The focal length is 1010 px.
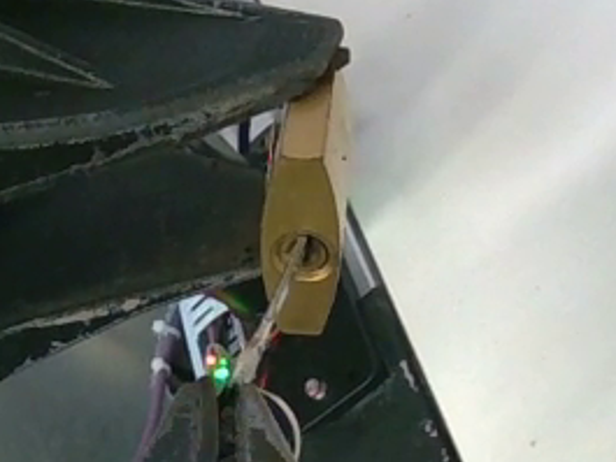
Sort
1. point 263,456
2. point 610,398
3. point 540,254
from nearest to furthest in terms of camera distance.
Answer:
point 263,456 < point 610,398 < point 540,254

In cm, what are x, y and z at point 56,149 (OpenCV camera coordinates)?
(-4.0, -1.3, 15.7)

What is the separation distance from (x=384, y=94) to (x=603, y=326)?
0.206m

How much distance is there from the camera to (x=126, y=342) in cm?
63.7

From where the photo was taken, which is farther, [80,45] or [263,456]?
[80,45]

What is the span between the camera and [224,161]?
0.577 feet

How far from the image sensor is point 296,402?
1.672ft

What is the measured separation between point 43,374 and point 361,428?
29.8 centimetres

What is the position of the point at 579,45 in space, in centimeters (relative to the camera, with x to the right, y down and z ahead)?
(12.8, -8.7, 49.3)

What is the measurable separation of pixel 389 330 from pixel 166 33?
1.128 ft

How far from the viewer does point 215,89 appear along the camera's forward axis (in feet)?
0.530

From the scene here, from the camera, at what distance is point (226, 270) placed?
0.177 meters

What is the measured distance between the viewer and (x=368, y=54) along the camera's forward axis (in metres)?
0.595

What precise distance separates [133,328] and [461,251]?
24.2cm

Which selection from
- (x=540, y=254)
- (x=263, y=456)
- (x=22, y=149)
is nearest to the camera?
(x=263, y=456)

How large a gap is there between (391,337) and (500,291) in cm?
6.1

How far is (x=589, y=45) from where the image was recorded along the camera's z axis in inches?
19.25

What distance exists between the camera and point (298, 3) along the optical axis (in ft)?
2.186

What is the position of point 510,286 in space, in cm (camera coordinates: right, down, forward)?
(9.0, 2.6, 46.3)

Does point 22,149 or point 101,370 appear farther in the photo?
point 101,370

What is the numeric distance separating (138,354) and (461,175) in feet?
0.784

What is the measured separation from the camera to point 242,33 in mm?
169

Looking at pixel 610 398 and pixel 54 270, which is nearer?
pixel 54 270
